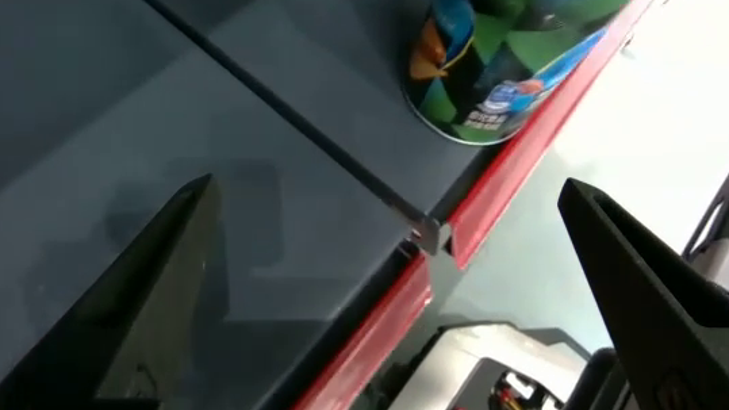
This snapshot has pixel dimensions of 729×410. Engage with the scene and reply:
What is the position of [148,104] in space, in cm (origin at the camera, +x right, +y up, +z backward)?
(-9.7, 4.5, -20.0)

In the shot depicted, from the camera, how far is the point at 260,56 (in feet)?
0.715

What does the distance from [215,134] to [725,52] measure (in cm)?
206.9

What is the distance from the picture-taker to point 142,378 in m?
0.081

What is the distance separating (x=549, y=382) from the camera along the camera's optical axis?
95.5cm

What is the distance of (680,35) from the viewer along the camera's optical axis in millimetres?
1657

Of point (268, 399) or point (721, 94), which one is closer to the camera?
point (268, 399)

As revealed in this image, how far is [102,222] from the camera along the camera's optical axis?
0.178 meters

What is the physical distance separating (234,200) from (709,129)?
1836 mm

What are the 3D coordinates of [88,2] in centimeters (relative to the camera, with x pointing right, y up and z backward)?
(-13.2, 9.7, -21.4)

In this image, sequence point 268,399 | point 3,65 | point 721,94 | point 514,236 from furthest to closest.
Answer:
point 721,94 → point 514,236 → point 3,65 → point 268,399

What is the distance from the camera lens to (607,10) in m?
0.146

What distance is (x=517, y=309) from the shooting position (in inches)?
47.72

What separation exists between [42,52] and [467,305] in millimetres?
1126

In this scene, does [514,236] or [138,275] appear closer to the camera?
[138,275]

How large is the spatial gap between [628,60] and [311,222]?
5.799 feet

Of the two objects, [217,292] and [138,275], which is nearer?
[138,275]

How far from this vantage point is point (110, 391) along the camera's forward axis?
0.070 metres

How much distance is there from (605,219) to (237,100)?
0.530 feet

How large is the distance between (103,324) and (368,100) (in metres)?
0.164

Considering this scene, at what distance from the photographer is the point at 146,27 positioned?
8.41 inches

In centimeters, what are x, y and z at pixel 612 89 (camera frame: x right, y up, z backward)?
(84.3, 39.1, -153.8)

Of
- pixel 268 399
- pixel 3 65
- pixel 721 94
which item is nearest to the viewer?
pixel 268 399
